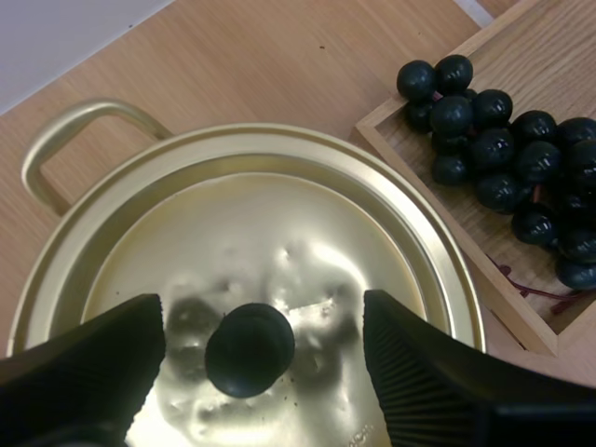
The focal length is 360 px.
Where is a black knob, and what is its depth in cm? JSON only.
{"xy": [249, 348], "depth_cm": 10.5}
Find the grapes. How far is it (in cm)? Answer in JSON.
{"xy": [503, 157], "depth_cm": 17.5}
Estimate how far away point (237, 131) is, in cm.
14.4
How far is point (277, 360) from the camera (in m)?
0.107
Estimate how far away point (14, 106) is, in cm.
22.3
